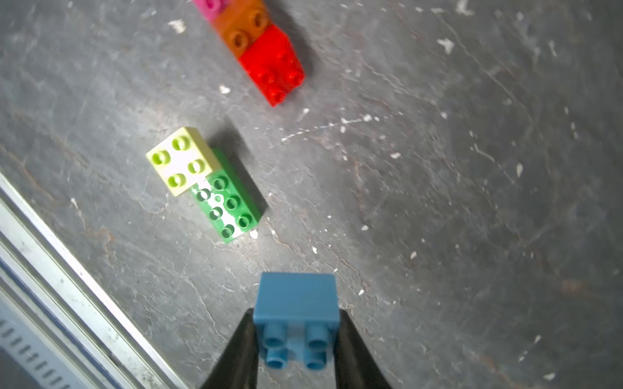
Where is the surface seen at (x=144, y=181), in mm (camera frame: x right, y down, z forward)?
(-132, -11, 185)

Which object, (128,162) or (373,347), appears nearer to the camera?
(128,162)

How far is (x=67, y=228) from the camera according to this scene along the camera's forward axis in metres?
0.195

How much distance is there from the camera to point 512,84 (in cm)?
16.4

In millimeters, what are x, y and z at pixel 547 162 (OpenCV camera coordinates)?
(199, -25, 176)

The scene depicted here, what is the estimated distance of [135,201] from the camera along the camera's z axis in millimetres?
189

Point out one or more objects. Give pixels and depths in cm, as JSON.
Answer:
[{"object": "blue brick", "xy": [296, 303], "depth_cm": 8.3}, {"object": "yellow-green brick", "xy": [180, 161], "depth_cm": 14.3}, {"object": "longer green brick", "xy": [229, 205], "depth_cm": 16.7}]

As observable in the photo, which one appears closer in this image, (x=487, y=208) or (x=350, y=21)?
(x=350, y=21)

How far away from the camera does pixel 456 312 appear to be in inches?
8.13

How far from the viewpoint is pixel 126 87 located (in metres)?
0.170

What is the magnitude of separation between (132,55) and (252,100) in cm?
9.5

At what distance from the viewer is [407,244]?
0.633ft

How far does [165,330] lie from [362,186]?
230 mm

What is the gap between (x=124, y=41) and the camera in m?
0.164

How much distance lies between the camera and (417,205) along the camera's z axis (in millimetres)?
185

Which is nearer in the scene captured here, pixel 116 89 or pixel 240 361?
pixel 240 361

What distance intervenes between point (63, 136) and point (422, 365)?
15.02 inches

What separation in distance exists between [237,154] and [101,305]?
196 mm
